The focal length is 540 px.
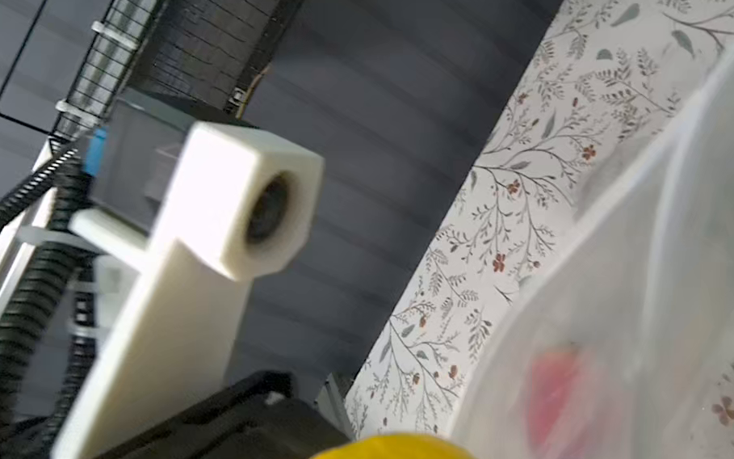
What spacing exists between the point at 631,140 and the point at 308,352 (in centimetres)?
45.4

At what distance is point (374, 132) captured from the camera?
0.629 m

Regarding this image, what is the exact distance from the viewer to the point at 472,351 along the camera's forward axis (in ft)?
1.640

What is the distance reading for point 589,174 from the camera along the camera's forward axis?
45.0 centimetres

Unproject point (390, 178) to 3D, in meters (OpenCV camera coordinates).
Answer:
(0.030, -0.059, 0.655)

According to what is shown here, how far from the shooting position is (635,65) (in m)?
0.448

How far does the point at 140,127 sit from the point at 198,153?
2.0 centimetres

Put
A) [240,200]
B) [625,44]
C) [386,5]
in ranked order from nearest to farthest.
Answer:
[240,200] < [625,44] < [386,5]

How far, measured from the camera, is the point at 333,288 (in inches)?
26.91

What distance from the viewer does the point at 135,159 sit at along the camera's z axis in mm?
137

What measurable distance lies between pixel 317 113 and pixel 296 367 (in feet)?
0.990

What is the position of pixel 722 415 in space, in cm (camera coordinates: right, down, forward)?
(20.2, 9.9, 29.8)

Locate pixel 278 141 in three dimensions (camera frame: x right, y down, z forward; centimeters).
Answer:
(-2.2, -2.1, 13.9)

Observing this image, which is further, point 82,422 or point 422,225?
point 422,225

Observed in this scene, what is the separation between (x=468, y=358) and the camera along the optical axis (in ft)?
1.651

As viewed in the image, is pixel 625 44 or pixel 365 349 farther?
pixel 365 349

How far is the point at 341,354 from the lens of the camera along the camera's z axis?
71.9 centimetres

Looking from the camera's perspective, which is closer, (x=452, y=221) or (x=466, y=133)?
(x=452, y=221)

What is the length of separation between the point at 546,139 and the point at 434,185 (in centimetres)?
18.5

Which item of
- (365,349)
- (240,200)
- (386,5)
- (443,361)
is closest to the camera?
(240,200)

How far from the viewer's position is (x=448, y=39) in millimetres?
615

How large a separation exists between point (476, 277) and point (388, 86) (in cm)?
23.0

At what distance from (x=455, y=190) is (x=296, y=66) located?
9.58 inches
